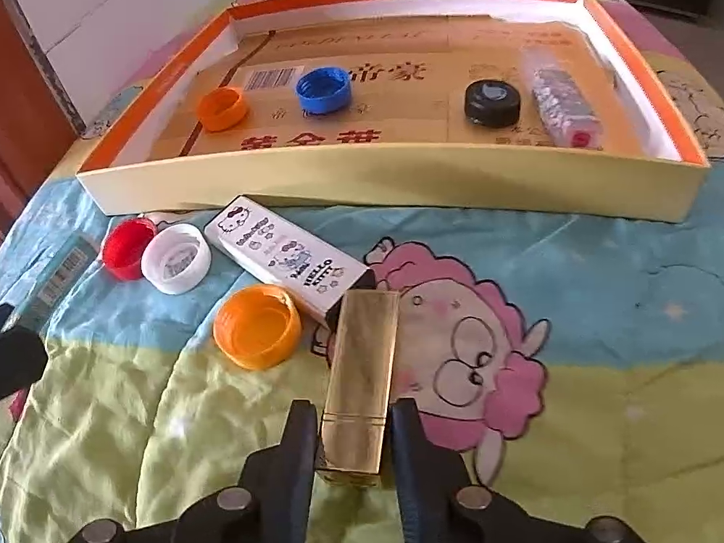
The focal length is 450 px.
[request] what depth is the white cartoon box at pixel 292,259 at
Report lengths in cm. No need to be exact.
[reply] 16cm
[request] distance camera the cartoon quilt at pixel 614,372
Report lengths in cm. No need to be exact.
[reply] 13cm
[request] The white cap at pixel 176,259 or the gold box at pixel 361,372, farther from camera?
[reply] the white cap
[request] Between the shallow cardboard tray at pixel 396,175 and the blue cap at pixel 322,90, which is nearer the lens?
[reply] the shallow cardboard tray
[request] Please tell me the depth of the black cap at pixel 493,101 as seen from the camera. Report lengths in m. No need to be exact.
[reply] 0.20m
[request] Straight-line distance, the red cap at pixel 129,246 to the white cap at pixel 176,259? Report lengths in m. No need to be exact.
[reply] 0.03m
